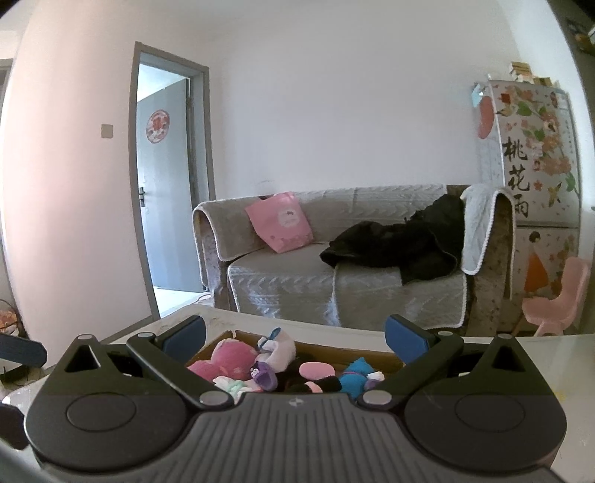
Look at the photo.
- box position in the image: (376, 354)
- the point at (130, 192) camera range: 4.7 ft
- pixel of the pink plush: (231, 358)
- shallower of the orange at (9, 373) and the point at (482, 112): no orange in this image
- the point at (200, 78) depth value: 6.2 ft
